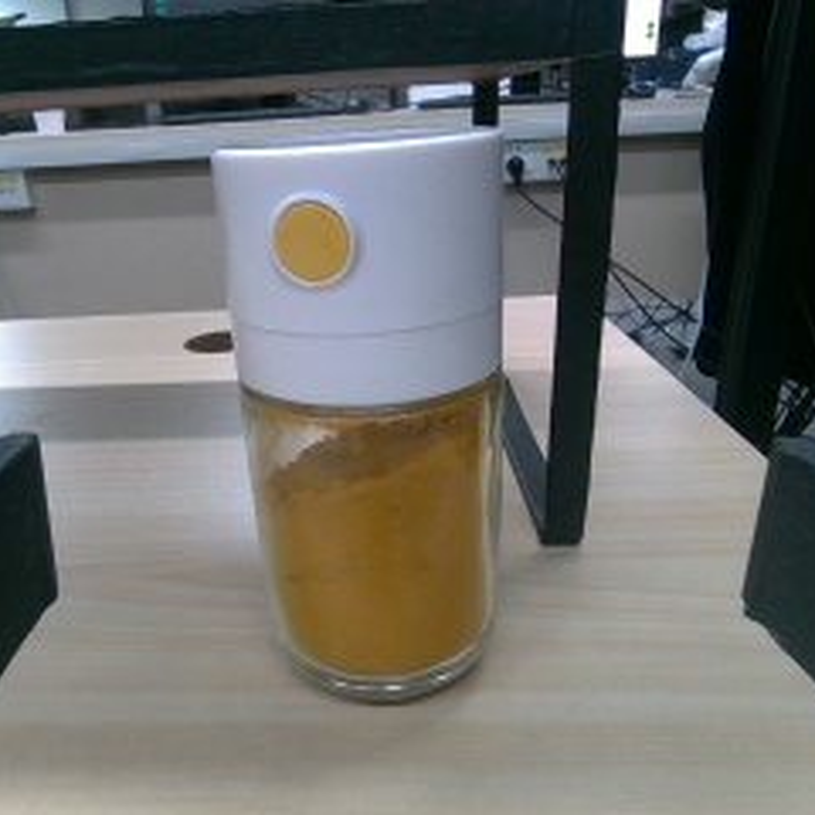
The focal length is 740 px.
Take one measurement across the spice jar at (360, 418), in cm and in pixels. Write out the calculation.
Actual size ≈ 5.2 cm
Endpoints: (247, 424), (498, 412)
Size in the image = √((498 − 247)² + (424 − 412)²) = 251 px
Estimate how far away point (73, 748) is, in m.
0.168
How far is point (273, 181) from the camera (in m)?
0.124
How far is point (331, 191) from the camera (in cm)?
12.1
